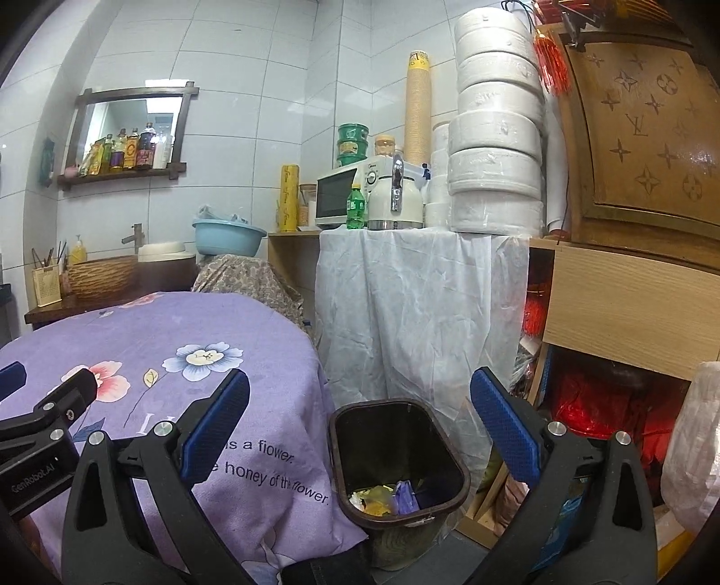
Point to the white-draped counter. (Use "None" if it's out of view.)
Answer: (419, 288)
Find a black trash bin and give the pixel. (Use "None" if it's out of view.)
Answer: (443, 455)
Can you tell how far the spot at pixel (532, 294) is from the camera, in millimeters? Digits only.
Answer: 493
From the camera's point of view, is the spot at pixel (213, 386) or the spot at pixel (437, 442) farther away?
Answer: spot at pixel (437, 442)
